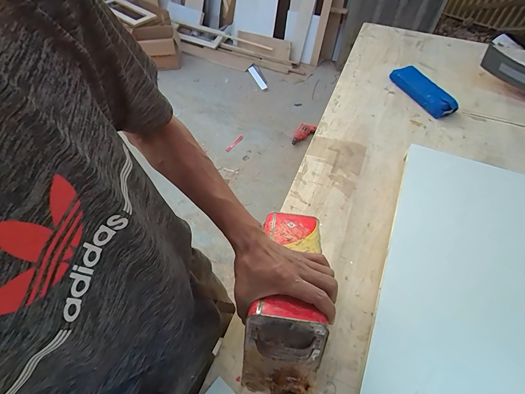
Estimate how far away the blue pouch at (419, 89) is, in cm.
102.6
